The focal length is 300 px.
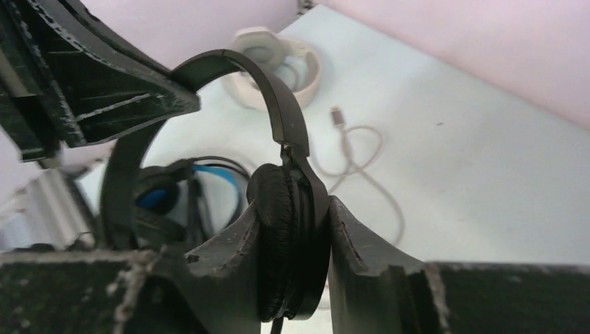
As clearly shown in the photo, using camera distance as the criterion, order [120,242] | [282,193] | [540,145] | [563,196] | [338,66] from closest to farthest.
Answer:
[282,193], [120,242], [563,196], [540,145], [338,66]

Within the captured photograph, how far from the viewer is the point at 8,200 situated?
23.94 inches

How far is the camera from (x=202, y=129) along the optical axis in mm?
621

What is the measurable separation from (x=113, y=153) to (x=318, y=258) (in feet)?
0.57

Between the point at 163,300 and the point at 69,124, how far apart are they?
178 millimetres

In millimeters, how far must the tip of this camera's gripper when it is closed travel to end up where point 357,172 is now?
382

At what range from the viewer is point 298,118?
16.1 centimetres

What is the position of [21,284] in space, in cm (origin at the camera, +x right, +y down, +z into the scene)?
(-3.0, 1.3, 3.3)

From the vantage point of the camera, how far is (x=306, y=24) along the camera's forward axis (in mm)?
735

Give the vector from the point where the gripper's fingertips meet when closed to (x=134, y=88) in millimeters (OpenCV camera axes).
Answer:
(-100, -67, 35)

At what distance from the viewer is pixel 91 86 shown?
0.17 m

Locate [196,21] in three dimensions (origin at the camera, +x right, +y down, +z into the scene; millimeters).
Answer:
(-223, -322, 658)

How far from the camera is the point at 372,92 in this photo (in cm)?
59.9

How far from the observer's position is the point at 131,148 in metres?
0.22

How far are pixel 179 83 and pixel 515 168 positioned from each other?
514 mm

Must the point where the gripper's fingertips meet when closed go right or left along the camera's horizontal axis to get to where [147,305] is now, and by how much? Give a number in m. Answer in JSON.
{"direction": "left", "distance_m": 0.017}

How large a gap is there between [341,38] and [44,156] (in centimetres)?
65.0

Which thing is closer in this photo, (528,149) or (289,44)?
(528,149)

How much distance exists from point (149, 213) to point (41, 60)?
0.33 m

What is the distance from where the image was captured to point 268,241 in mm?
112

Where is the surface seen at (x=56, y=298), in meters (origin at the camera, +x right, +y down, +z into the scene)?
(-0.026, 0.014, 0.032)

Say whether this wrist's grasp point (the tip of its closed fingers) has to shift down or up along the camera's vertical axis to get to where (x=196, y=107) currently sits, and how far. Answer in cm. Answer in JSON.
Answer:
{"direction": "up", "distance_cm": 6.2}

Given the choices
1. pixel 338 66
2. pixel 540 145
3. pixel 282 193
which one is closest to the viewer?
pixel 282 193

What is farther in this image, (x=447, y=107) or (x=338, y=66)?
(x=338, y=66)

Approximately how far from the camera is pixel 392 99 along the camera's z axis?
58.2 centimetres

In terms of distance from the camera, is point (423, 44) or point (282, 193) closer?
point (282, 193)

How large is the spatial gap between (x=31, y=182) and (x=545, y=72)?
0.99 m
